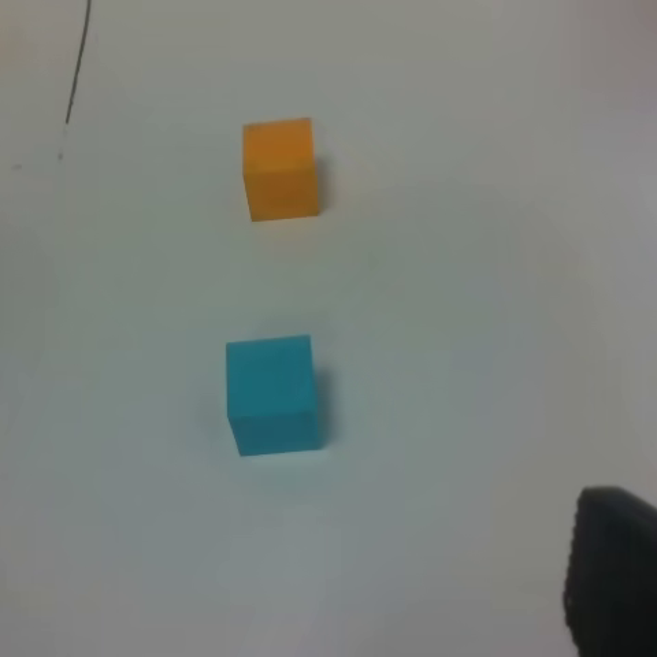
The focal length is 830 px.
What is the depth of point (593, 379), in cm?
40.2
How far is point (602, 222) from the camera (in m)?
0.460
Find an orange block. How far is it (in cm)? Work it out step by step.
Location: (279, 174)
Edge pixels: (275, 122), (284, 218)
Size in pixels = √((284 - 275)² + (218 - 122)²) = 96 px
Physical size ≈ 5.4 cm
Distance from the camera = focal length × physical size / size in pixels = 830 × 5.4 / 96 = 46.7 cm
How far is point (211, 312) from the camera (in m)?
0.457
